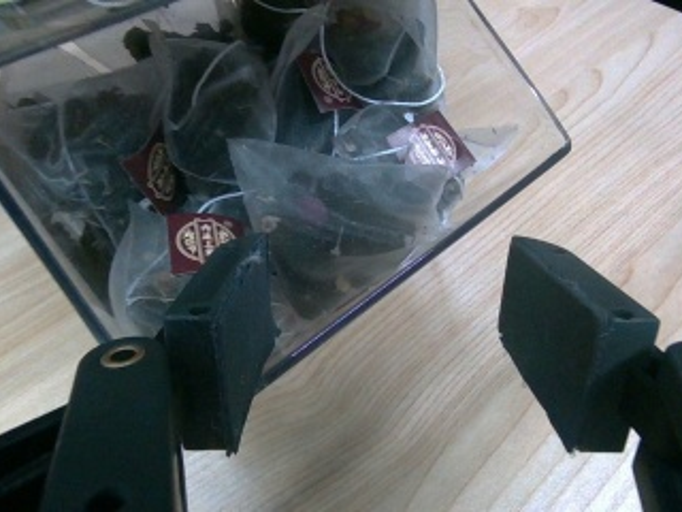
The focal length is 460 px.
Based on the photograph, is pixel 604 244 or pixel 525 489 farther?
pixel 604 244

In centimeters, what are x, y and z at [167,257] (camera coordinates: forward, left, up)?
(10.8, 4.0, 0.0)

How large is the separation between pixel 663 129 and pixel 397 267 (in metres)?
0.22

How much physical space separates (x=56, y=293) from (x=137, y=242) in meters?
0.11

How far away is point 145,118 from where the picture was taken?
0.12 metres

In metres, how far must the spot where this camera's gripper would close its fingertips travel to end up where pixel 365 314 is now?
0.08

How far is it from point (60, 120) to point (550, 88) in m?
0.26

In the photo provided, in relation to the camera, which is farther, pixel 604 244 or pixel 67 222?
pixel 604 244

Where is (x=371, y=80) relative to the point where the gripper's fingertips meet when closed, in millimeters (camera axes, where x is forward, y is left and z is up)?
(22, 2, 58)

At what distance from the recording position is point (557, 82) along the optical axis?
0.902ft

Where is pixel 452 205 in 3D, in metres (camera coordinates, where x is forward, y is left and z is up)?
(0.131, -0.032, 0.014)

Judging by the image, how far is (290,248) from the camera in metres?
0.11

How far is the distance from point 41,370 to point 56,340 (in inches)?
0.49

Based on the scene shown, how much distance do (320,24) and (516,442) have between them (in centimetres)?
14.9

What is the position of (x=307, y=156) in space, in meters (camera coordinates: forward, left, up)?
(0.114, 0.008, 0.024)

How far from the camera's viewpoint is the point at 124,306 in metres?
0.10

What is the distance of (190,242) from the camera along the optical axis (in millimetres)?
109

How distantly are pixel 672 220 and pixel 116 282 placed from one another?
233 mm

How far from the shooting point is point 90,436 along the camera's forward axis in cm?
5.5

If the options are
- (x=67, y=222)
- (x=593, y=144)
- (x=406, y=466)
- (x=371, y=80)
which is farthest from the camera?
(x=593, y=144)

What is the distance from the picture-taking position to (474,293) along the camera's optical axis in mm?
192

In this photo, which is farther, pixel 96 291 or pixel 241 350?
pixel 96 291

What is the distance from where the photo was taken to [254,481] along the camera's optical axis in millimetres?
152

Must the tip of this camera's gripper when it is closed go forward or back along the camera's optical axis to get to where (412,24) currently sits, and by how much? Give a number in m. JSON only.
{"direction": "forward", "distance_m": 0.021}

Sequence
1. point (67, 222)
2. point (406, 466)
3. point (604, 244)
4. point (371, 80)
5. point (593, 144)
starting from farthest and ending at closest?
1. point (593, 144)
2. point (604, 244)
3. point (406, 466)
4. point (371, 80)
5. point (67, 222)

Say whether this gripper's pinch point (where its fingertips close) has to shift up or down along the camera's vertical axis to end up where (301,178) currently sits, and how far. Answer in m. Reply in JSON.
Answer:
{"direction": "up", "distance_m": 0.026}

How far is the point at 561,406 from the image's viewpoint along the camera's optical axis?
0.273 ft
